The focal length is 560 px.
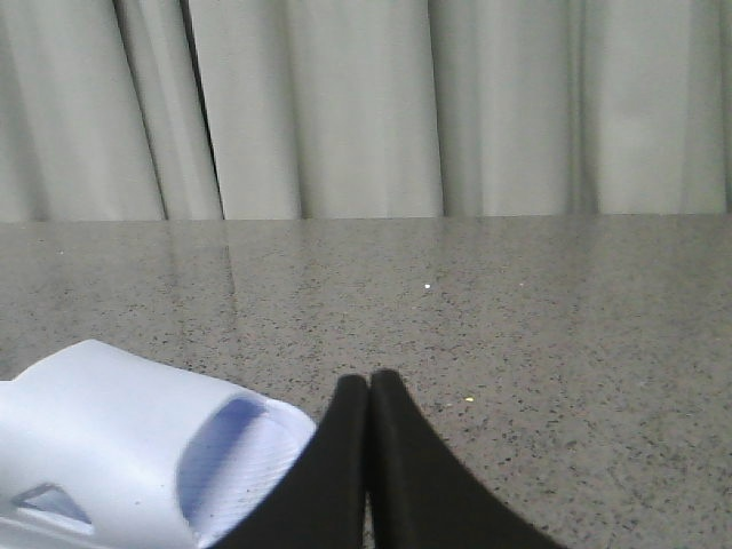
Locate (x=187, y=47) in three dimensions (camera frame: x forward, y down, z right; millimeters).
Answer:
(623, -237, -202)

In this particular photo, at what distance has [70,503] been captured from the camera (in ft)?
0.65

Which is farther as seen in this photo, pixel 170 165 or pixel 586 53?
pixel 170 165

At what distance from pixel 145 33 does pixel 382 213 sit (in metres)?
0.33

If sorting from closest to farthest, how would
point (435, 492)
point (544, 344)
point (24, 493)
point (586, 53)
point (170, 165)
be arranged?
point (435, 492) < point (24, 493) < point (544, 344) < point (586, 53) < point (170, 165)

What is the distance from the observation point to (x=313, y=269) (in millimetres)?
492

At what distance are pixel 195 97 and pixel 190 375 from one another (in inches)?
18.24

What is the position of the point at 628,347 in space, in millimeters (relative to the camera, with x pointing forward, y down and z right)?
(335, 50, 153)

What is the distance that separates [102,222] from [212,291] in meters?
0.31

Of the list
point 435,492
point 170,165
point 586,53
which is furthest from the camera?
point 170,165

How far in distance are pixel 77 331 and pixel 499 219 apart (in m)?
0.41

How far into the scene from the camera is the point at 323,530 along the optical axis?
0.06 metres

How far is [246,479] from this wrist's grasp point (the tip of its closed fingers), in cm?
13.1

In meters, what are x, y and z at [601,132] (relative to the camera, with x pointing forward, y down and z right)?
(0.590, -0.136, 0.242)

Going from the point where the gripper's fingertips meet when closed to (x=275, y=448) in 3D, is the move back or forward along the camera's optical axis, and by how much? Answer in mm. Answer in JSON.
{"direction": "forward", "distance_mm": 122}

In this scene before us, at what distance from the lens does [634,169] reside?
0.59 meters

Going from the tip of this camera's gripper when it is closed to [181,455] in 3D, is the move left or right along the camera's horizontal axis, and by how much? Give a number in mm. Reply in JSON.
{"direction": "left", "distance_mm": 69}

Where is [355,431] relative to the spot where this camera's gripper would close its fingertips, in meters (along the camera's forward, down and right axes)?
(-0.029, -0.005, -0.003)

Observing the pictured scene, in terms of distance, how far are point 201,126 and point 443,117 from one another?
10.83 inches

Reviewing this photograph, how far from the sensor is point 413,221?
61.7 cm

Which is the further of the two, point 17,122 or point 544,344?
point 17,122

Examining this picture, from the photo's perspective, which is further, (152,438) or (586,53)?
(586,53)

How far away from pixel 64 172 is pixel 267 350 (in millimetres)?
499

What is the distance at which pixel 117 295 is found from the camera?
1.512 ft

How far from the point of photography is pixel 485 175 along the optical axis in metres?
0.62

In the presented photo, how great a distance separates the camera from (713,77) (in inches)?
21.42

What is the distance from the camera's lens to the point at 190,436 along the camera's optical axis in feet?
0.69
